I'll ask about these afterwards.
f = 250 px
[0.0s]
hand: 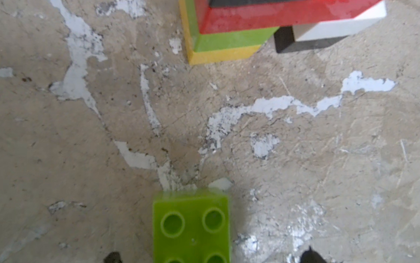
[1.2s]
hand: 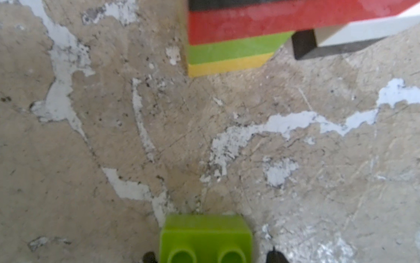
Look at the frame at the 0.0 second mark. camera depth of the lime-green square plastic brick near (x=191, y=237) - 10.3 centimetres
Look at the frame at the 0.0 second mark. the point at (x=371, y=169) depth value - 14.2 centimetres
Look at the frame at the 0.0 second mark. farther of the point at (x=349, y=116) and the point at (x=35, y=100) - the point at (x=349, y=116)
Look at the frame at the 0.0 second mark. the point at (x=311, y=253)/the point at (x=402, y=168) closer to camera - the point at (x=311, y=253)
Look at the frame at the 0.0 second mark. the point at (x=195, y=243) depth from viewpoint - 10.4 centimetres
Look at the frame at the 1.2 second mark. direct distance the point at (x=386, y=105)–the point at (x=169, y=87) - 9.9 centimetres
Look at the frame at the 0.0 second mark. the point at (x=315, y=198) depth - 13.6 centimetres
